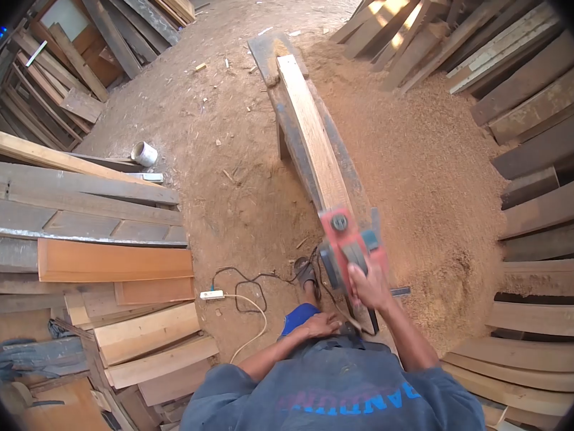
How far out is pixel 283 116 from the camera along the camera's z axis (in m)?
0.771

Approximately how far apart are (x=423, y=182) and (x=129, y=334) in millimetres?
1621

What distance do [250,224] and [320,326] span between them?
98.2 cm

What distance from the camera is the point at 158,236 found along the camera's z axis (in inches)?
47.10

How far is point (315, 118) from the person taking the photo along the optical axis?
63.2 centimetres

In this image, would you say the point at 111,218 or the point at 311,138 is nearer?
the point at 311,138

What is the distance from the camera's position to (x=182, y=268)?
134.3cm

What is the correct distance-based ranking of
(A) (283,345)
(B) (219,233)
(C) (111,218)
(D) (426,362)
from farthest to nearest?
(B) (219,233)
(C) (111,218)
(A) (283,345)
(D) (426,362)

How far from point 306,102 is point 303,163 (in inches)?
8.18

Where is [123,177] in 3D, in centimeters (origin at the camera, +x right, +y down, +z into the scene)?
(-104.6, -24.7, 112.3)

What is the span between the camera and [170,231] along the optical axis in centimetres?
131.4

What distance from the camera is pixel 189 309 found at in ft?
4.177

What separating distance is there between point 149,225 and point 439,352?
1.846 m

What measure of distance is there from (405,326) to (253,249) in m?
1.152

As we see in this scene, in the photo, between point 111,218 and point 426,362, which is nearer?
point 426,362

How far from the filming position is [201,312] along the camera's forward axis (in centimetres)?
133.5

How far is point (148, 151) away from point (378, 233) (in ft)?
5.754

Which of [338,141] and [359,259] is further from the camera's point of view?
[338,141]

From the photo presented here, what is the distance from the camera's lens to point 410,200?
0.876 metres

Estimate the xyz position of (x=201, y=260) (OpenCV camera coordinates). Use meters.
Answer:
(-0.584, 0.304, 1.411)

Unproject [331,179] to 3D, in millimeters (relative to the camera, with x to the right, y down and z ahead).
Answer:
(125, -100, 608)

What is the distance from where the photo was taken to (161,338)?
98.0cm

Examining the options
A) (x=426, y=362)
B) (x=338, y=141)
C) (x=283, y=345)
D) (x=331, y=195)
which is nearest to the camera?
(x=426, y=362)
